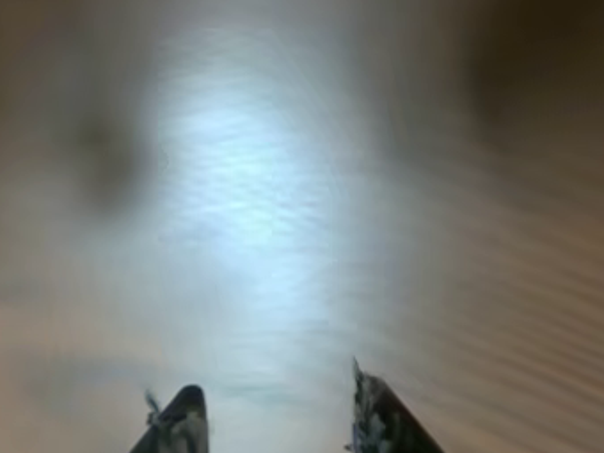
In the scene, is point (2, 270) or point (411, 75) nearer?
point (411, 75)

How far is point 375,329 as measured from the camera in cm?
15.9

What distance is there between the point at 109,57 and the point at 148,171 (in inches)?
1.17

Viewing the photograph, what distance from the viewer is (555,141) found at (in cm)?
12.5

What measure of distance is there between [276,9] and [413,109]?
1.43 inches

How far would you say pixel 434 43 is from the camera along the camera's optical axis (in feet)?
0.393

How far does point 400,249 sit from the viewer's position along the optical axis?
14.5 centimetres

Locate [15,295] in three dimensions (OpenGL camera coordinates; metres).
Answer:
(-0.093, -0.023, -0.182)

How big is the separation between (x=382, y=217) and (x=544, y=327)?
50 mm

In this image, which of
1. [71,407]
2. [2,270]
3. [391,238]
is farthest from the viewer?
[71,407]

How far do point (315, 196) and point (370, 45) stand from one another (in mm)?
38

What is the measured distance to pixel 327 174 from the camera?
0.456ft

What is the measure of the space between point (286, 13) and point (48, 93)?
0.214 feet

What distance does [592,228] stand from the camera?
0.435 feet

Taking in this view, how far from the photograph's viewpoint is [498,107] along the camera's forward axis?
124 mm

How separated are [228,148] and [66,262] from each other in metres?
0.067

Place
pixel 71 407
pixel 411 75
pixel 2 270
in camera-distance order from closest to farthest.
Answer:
pixel 411 75 < pixel 2 270 < pixel 71 407

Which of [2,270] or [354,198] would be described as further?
[2,270]

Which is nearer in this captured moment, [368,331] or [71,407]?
[368,331]

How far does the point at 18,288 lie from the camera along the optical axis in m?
0.179

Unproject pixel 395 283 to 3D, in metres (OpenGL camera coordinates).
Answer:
(0.024, -0.015, -0.150)

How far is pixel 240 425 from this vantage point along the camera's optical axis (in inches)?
7.45

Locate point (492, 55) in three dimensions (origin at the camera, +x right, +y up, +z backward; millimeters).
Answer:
(38, 34, -119)
